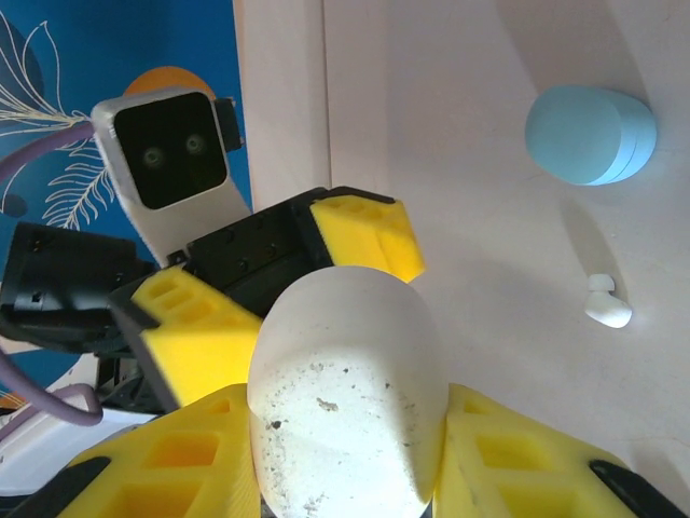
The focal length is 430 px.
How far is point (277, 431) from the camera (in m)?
0.072
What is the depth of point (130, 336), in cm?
13.2
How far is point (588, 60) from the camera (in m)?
0.209
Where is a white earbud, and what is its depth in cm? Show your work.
Pixel: (605, 308)
Opposite edges: (588, 278), (618, 327)
Span in pixels = √((618 - 588)² + (327 - 278)²) = 57 px
Actual span ≈ 2.7 cm
Distance from the camera = focal length × actual span / span in pixels = 430 × 2.7 / 57 = 20.4 cm
